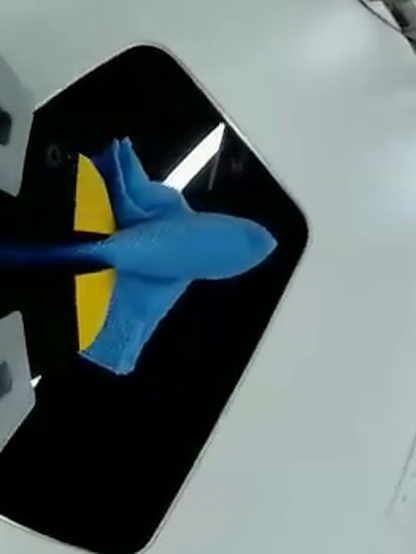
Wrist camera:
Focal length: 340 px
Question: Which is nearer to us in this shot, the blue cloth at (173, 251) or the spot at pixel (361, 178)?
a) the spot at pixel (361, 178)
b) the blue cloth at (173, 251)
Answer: b

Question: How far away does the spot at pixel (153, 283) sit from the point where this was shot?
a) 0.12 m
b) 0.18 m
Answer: a

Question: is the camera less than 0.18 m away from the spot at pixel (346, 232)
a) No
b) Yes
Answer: a

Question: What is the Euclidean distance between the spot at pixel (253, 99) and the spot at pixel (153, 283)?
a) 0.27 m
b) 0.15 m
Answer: b

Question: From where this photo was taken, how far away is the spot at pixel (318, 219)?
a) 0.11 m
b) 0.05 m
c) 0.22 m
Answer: c

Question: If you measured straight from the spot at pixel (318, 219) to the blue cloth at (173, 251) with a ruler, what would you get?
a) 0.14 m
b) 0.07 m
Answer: a

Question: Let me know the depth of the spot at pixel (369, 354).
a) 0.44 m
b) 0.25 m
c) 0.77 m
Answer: b

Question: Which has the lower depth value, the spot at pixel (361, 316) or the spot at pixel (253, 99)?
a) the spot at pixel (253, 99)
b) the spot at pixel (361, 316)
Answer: a

